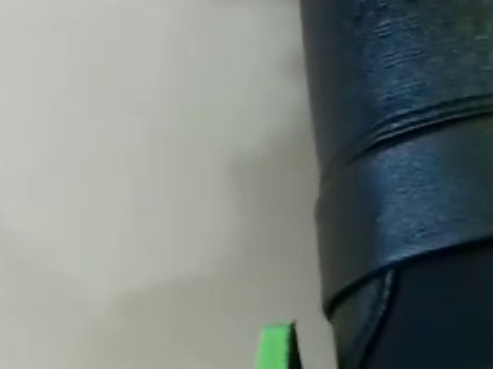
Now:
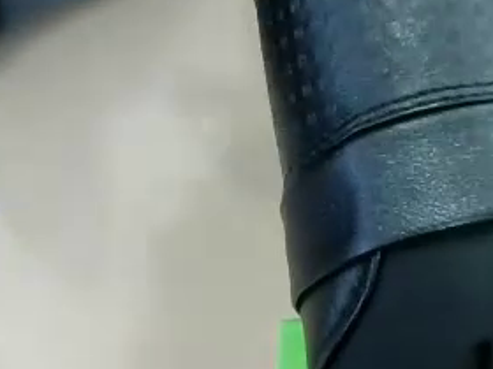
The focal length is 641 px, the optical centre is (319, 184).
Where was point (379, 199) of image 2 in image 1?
moved
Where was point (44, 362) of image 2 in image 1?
out of view
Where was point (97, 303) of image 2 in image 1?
out of view
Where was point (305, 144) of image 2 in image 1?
on the gripper
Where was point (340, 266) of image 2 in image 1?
on the gripper
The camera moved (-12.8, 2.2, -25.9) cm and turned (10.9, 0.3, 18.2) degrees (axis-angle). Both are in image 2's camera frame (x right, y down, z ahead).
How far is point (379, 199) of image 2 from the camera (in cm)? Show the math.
Match in image 1: it moved, so can't triangulate
Estimated depth: about 10.4 cm
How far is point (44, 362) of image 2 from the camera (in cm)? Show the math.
Match in image 1: out of view, so can't triangulate
Estimated depth: about 41.1 cm
